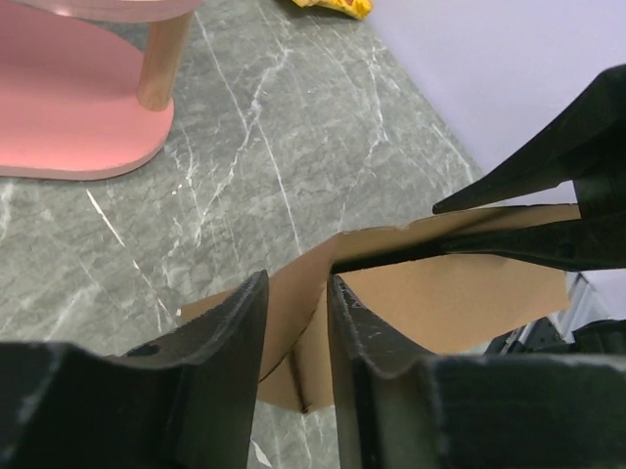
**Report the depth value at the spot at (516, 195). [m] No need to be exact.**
0.22

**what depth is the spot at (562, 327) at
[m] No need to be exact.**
0.61

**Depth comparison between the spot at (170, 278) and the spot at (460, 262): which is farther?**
spot at (170, 278)

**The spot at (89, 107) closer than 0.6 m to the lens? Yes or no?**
Yes.

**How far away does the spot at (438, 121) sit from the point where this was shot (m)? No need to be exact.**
0.70

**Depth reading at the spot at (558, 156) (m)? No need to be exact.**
0.17

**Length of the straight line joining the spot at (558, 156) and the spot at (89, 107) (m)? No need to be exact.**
0.37

